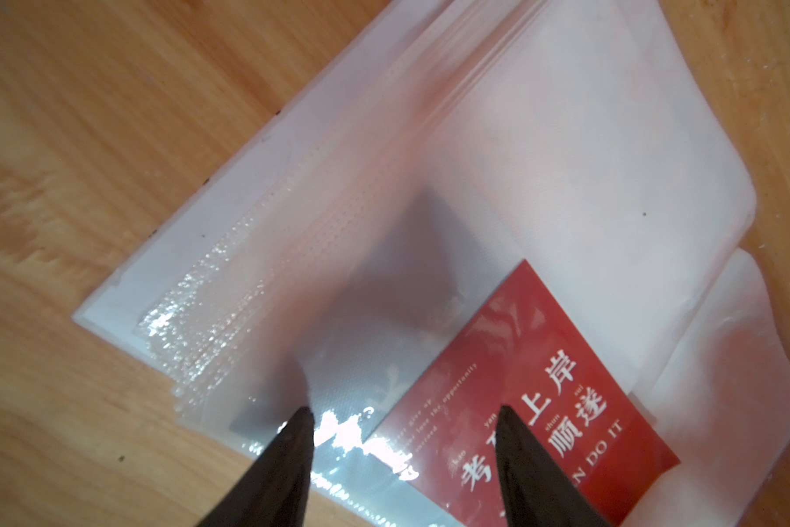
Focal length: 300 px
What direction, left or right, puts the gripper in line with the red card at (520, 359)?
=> Right
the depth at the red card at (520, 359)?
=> Approx. 5.2 in
